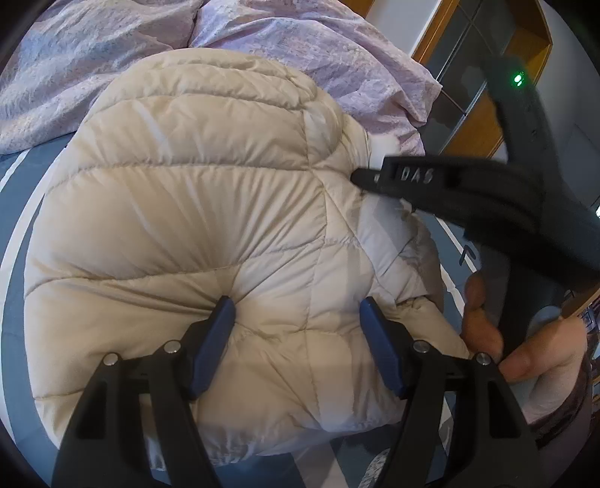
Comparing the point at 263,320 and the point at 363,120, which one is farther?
the point at 363,120

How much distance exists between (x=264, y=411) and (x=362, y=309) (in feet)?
0.221

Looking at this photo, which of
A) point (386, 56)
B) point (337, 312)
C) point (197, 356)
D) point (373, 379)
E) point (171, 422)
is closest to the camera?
point (171, 422)

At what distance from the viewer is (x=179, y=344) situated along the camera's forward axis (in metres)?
0.070

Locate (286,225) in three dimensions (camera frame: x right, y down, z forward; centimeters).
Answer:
(-0.7, -1.1, 12.0)

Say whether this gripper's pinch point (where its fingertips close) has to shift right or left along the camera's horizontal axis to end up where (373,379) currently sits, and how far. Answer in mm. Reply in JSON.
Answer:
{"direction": "right", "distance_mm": 34}

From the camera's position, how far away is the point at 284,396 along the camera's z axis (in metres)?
0.082

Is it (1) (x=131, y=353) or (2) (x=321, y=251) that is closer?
(1) (x=131, y=353)

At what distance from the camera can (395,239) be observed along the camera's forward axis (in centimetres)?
12.6

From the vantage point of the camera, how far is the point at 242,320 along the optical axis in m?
0.108

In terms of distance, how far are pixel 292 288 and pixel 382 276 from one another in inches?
1.93

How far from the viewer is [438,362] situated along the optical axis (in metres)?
0.061

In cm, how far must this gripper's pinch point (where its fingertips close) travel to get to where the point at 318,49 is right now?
37.5

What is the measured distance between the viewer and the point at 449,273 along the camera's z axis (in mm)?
295

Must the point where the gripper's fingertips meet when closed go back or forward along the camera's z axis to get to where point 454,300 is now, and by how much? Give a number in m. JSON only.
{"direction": "forward", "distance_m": 0.132}

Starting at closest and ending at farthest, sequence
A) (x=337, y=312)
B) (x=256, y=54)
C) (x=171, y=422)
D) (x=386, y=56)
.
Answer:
1. (x=171, y=422)
2. (x=337, y=312)
3. (x=256, y=54)
4. (x=386, y=56)

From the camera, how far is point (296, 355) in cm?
9.5

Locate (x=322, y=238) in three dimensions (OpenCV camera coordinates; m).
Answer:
(0.012, -0.004, 0.122)

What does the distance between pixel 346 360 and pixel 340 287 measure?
37 mm

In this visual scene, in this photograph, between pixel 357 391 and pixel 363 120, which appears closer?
pixel 357 391

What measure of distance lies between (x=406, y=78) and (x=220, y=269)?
53.6 centimetres

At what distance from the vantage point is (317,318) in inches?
4.25

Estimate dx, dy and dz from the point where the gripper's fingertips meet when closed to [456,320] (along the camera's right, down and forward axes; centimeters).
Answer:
(20.5, 6.1, 11.0)

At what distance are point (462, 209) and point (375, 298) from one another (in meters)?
0.065

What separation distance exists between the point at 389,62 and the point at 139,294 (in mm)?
527

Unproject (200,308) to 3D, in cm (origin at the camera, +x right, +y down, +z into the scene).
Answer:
(-4.8, 3.0, 10.2)

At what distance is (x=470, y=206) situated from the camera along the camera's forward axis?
68 millimetres
